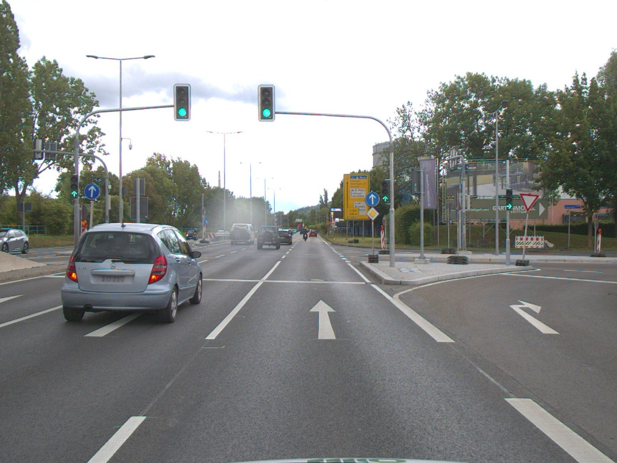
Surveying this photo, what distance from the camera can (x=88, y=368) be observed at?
687cm

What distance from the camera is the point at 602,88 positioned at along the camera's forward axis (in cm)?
4761

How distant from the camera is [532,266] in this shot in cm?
2837

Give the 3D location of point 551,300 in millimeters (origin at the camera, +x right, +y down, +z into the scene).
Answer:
(5673, 1540, 14397)

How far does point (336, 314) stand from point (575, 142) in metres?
40.6

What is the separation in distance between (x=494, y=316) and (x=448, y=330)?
201cm

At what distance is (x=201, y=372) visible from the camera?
22.2ft

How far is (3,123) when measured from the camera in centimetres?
5626

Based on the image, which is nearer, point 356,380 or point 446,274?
point 356,380

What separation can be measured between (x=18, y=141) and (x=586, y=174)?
5047 cm

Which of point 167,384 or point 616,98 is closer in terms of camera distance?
point 167,384

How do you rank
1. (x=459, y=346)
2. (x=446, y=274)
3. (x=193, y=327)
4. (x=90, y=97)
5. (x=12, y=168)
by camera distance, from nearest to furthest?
(x=459, y=346) → (x=193, y=327) → (x=446, y=274) → (x=12, y=168) → (x=90, y=97)

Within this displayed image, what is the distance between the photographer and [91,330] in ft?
31.1

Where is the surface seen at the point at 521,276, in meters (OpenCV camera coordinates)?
(7.68, 1.54, 22.28)

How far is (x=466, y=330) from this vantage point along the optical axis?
32.1ft

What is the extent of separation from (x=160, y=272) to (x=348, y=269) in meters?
16.0

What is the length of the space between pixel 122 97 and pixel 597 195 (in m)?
34.6

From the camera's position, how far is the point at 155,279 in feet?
30.5

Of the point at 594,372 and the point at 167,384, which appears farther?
the point at 594,372

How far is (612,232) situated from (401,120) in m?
24.5

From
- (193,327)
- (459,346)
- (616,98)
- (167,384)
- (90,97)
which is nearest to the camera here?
(167,384)

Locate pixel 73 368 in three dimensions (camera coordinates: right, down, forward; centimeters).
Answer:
(-260, 145, 697)

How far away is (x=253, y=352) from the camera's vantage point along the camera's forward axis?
789 centimetres
